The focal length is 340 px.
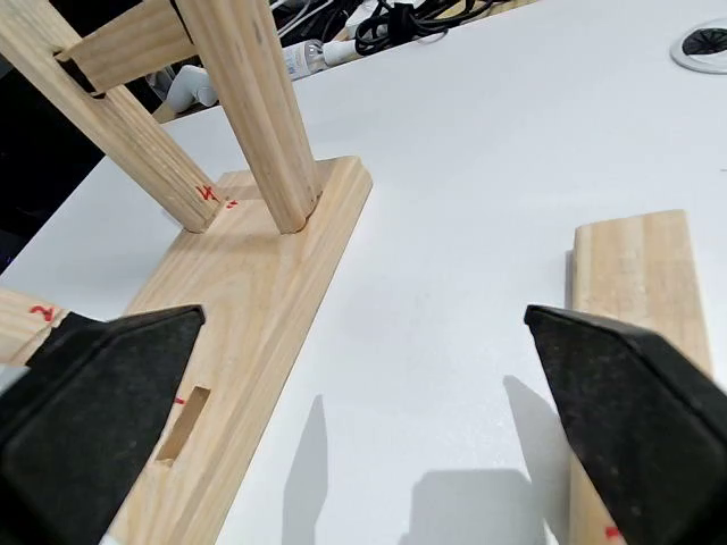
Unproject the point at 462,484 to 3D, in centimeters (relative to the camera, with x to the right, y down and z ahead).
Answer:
(3.7, 7.1, 12.8)

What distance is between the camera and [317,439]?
0.16 metres

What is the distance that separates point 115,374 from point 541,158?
22.0 centimetres

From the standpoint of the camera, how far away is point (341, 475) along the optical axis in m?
0.15

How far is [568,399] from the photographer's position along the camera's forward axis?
0.253ft

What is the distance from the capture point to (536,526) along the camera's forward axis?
0.371 ft

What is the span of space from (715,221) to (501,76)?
179 mm

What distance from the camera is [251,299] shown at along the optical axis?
0.631 feet

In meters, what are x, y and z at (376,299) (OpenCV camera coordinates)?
(0.007, 0.003, 0.189)

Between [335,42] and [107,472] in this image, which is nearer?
[107,472]

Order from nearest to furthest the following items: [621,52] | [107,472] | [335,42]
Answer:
[107,472] < [621,52] < [335,42]

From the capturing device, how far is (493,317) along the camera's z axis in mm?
157

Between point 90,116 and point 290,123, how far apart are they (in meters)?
0.12

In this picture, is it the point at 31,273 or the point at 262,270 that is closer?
the point at 262,270

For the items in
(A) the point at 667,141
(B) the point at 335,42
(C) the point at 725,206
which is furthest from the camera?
(B) the point at 335,42

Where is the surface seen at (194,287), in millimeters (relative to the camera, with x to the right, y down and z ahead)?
(-107, -3, 219)

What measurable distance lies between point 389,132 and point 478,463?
0.24 meters

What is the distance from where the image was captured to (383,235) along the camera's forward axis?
0.21 meters

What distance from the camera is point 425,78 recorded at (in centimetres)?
29.7

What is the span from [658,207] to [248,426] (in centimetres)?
21.2

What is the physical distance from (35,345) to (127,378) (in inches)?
6.68

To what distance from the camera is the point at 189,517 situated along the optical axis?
0.14 meters

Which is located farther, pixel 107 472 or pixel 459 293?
pixel 459 293
